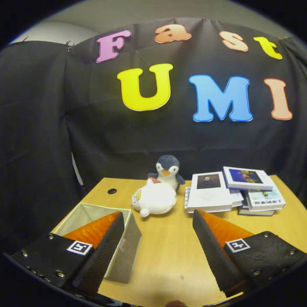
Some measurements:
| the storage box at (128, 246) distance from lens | 29.6cm |
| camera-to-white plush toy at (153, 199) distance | 51.0cm |
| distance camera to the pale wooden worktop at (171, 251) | 34.3cm |
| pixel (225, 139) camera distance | 72.3cm |
